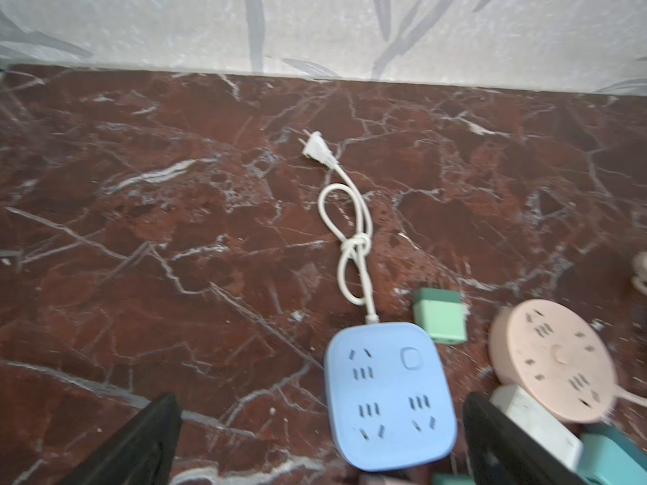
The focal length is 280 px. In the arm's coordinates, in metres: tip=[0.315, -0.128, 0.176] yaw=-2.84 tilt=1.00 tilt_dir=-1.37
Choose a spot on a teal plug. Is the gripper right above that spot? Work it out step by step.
Teal plug: pixel (437, 304)
Going straight down, the gripper lands at: (290, 422)
Gap right in the picture ~ 0.135 m
Gap up in the picture ~ 0.091 m
Picture right, in the arm's axes = (cos(yaw), sin(yaw)) = (cos(-2.84), sin(-2.84)) = (-0.955, -0.297)
Picture up, in the arm's axes = (-sin(yaw), cos(yaw)) = (0.297, -0.955)
Move = gap right * picture right + gap up * picture up = 0.135 * (-0.955, -0.297) + 0.091 * (0.297, -0.955) = (-0.102, -0.127) m
New position = tip + move = (0.315, -0.128) + (-0.102, -0.127) = (0.213, -0.255) m
Distance to move = sqrt((-0.102)**2 + (-0.127)**2) = 0.163 m
Lined up (within 0.02 m)? 0.163 >= 0.02, so no
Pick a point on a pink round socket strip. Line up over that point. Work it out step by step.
Pink round socket strip: pixel (548, 354)
Going straight down, the gripper lands at: (290, 422)
Gap right in the picture ~ 0.234 m
Gap up in the picture ~ 0.048 m
Picture right, in the arm's axes = (cos(yaw), sin(yaw)) = (cos(-2.84), sin(-2.84)) = (-0.955, -0.297)
Picture up, in the arm's axes = (-sin(yaw), cos(yaw)) = (0.297, -0.955)
Move = gap right * picture right + gap up * picture up = 0.234 * (-0.955, -0.297) + 0.048 * (0.297, -0.955) = (-0.209, -0.115) m
New position = tip + move = (0.315, -0.128) + (-0.209, -0.115) = (0.106, -0.243) m
Distance to move = sqrt((-0.209)**2 + (-0.115)**2) = 0.239 m
Lined up already (within 0.02 m)? 0.239 >= 0.02, so no
